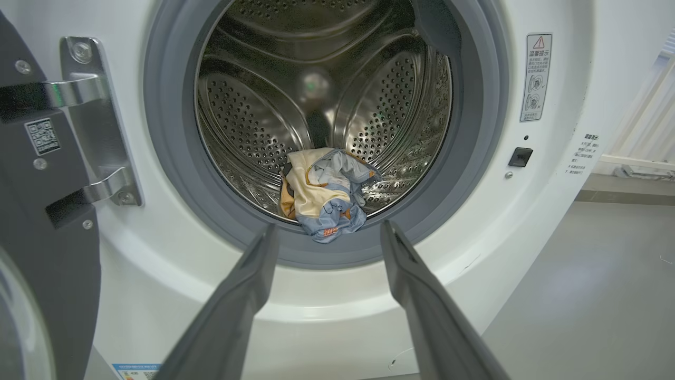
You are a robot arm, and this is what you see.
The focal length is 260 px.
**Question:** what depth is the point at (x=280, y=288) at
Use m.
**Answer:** 0.329 metres.

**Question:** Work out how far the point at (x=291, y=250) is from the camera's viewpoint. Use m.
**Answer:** 0.305 metres.

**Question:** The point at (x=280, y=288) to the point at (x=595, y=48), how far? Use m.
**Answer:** 0.408 metres.

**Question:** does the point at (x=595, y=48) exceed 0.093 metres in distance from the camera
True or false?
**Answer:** True.

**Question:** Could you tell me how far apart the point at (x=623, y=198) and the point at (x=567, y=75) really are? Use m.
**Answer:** 1.601 metres.

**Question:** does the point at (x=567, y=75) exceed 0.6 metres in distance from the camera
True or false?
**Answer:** False.

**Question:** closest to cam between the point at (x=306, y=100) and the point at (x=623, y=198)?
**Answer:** The point at (x=306, y=100).

